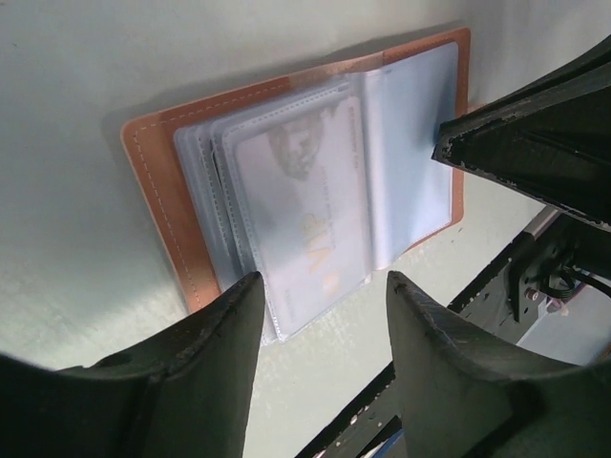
> Does the camera see the spot at pixel 578,181 at a greater distance than the spot at pixel 171,115? Reply YES or NO.
YES
> Which lies at a shorter distance from the camera: the spot at pixel 160,259 or the spot at pixel 403,323?
the spot at pixel 403,323
> Next: the spot at pixel 258,85 or the spot at pixel 187,321, which is closer to the camera?
the spot at pixel 187,321
